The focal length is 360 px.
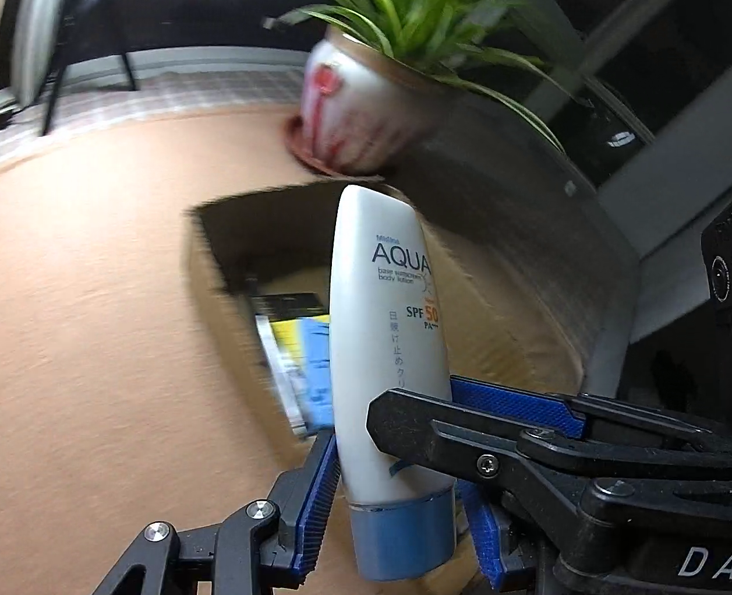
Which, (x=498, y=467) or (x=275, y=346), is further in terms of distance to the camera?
(x=275, y=346)

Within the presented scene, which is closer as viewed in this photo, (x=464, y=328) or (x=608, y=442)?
(x=608, y=442)

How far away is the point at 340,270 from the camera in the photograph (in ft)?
0.373

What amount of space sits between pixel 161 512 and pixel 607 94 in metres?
1.710

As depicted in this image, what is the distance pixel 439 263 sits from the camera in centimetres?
27.7

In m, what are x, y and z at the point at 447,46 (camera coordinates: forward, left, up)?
(0.266, -0.067, 0.235)

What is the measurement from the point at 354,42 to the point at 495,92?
0.131 meters

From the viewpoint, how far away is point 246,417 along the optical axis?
0.198 metres

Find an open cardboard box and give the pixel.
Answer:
(211, 240)

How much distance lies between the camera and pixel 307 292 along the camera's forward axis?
10.41 inches

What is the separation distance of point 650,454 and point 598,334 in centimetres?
53.9

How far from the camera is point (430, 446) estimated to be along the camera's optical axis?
78 millimetres

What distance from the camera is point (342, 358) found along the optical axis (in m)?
0.105

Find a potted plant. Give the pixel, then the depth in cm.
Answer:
[362,106], 29.6 cm

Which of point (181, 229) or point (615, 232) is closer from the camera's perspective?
point (181, 229)

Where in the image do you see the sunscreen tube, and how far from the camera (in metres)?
[379,328], 0.106 metres

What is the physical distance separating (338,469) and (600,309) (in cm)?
62.5

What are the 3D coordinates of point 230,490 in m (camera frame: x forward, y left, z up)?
(0.168, 0.078, -0.104)

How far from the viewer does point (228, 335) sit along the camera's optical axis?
0.176 m

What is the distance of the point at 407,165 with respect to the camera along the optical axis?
479mm
